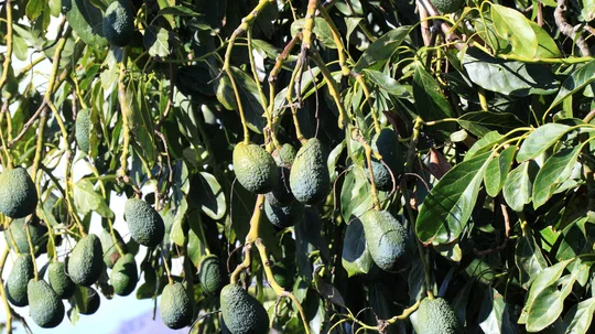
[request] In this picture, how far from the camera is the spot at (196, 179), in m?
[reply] about 2.84 metres
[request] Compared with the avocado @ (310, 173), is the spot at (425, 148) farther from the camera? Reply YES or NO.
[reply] YES
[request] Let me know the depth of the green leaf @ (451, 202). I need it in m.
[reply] about 2.32 metres
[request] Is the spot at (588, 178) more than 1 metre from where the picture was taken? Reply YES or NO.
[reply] YES
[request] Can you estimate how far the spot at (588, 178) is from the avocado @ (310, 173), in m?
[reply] about 0.49 metres
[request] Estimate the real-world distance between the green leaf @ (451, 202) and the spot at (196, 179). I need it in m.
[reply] about 0.67 metres
